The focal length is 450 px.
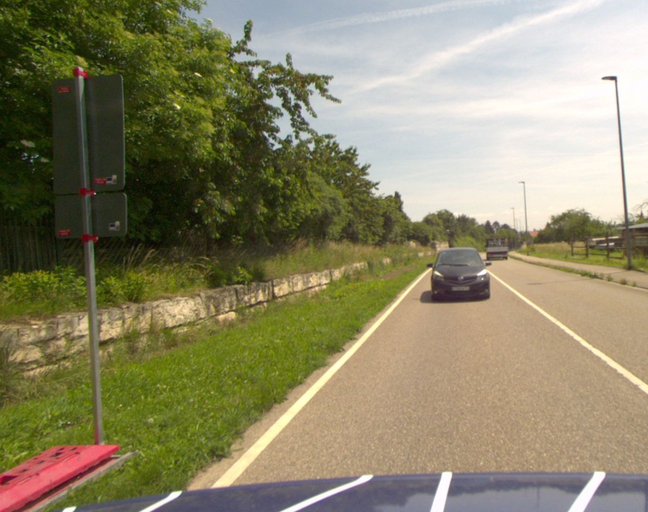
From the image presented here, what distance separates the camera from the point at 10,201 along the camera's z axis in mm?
8147

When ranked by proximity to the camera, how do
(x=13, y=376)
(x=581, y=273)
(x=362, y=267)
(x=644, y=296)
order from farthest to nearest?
(x=362, y=267), (x=581, y=273), (x=644, y=296), (x=13, y=376)

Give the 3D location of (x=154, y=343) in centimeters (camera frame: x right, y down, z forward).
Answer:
(-257, 141, 841)

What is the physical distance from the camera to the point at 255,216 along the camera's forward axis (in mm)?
11106

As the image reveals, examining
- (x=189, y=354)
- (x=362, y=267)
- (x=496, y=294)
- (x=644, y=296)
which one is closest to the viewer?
(x=189, y=354)

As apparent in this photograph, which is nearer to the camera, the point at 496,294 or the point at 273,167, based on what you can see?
the point at 273,167

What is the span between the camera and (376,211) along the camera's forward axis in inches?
1294

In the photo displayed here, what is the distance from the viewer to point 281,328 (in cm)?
1035

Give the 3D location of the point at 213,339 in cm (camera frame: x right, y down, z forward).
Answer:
(-196, 162, 973)

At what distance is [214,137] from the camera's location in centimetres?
1017

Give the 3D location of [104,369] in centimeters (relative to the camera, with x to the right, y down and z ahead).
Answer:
(-282, 154, 726)

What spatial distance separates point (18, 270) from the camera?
9.40 m

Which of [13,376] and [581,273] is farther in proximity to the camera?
[581,273]

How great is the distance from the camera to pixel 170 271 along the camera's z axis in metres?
11.1

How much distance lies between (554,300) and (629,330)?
4.58 m

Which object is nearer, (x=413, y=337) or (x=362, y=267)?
(x=413, y=337)

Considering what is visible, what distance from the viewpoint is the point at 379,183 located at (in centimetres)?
3113

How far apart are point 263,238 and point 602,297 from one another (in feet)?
36.1

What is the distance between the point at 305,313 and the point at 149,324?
16.5 ft

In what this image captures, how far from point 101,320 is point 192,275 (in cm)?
337

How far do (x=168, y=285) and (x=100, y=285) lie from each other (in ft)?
4.17

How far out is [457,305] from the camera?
12.0m

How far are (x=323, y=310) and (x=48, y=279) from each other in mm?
6221
